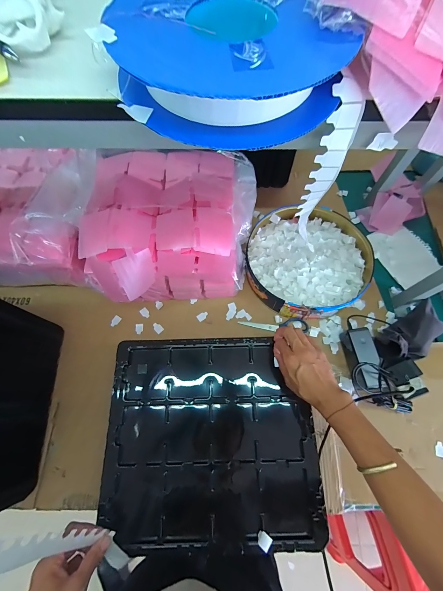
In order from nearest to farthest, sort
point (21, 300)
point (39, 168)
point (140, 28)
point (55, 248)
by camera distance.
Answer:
point (140, 28)
point (55, 248)
point (39, 168)
point (21, 300)

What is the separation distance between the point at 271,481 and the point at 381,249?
684 mm

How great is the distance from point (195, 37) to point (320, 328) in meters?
0.569

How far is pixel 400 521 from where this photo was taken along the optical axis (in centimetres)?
28.6

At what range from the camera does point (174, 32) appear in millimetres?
201

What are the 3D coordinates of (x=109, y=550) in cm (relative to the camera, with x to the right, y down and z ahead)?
(-16.8, 38.4, 37.9)

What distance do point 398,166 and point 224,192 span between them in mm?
456

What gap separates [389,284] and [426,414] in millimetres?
314

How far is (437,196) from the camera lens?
2.544 ft

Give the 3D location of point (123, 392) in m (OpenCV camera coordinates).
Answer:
(-0.187, 0.185, 0.483)

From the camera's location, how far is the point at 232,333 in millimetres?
620

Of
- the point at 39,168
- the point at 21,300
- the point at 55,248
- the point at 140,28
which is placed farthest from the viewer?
the point at 21,300

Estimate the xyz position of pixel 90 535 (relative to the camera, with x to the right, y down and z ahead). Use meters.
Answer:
(-0.185, 0.340, 0.358)

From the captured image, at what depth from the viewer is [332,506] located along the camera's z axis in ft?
1.611

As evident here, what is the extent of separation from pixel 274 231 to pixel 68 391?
0.640 m

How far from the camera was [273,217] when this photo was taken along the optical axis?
676 millimetres

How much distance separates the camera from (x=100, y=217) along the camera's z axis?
18.94 inches

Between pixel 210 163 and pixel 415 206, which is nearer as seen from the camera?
pixel 210 163

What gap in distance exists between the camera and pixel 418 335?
1.804ft

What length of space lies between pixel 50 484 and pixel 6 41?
677 mm

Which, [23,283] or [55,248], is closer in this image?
[55,248]

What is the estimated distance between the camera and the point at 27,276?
581 millimetres

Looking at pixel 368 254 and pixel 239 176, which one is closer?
pixel 239 176
